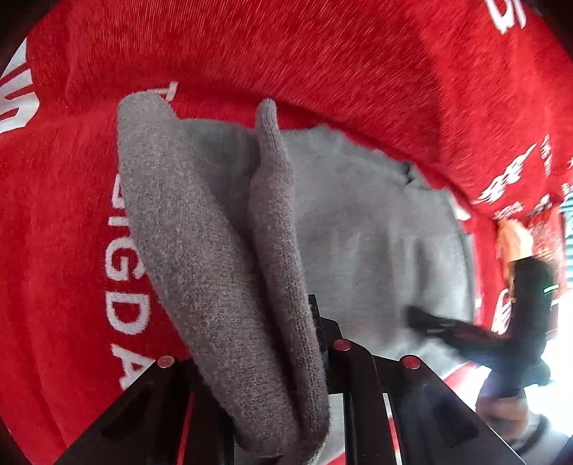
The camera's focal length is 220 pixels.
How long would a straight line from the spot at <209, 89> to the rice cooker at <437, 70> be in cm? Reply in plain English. I don't see a rice cooker.
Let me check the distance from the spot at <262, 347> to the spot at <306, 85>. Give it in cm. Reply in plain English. About 19.0 cm.
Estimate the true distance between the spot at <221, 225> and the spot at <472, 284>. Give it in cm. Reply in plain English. Just about 33.9 cm.
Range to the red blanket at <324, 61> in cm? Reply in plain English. That's 13.3 cm.
